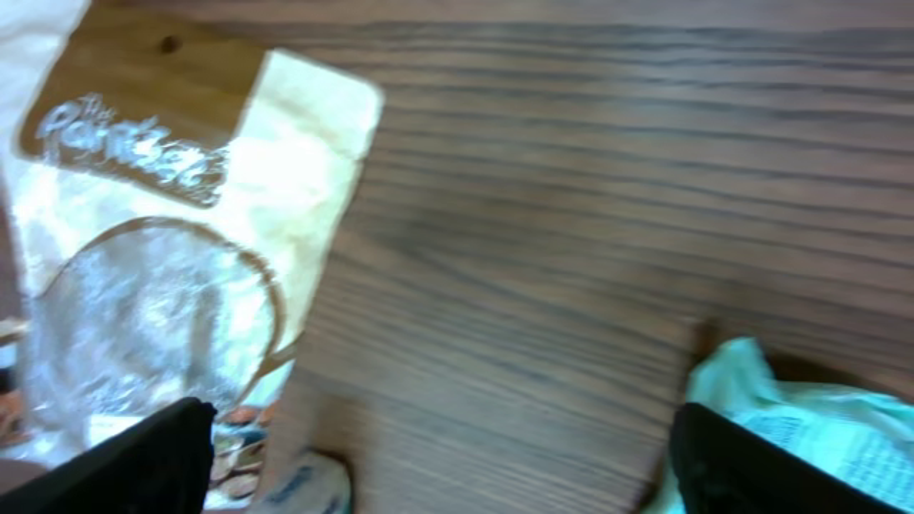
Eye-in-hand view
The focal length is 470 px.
How big is the sideways gap from the hand to the green packet, and which way? Reply in plain English. It's 11.4 cm to the right.
How much further along its pointing direction must the tool tip go to reach the level of the green packet? Reply in plain English. I'd say 3.0 cm.
Looking through the gripper camera, what's the vertical distance between the gripper's aim line and the green packet? Reply in plain English. Offset is 3.0 cm down.
